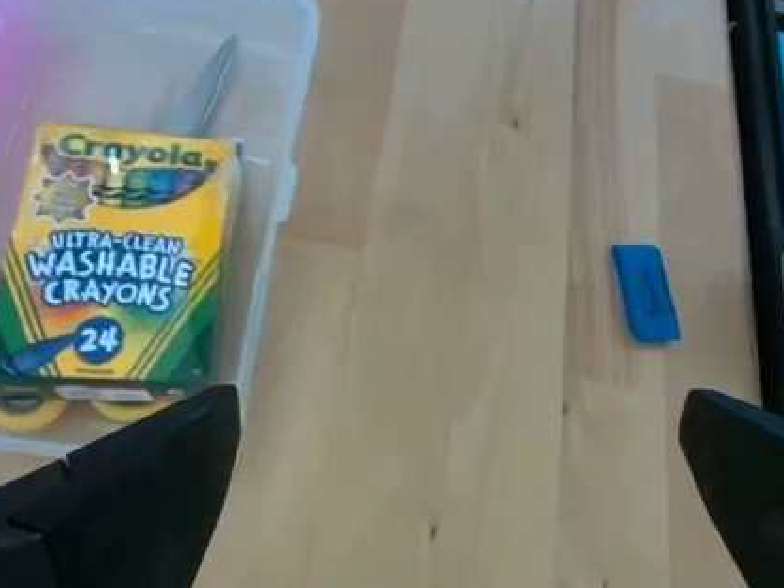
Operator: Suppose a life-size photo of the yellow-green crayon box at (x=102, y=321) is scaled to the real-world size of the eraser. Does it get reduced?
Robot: yes
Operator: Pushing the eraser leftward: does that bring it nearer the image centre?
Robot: yes
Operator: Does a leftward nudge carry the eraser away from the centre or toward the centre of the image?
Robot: toward the centre
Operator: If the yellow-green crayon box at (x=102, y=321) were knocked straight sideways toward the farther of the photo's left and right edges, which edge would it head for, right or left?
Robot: right
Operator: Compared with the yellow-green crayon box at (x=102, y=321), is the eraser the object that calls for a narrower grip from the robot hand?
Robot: yes
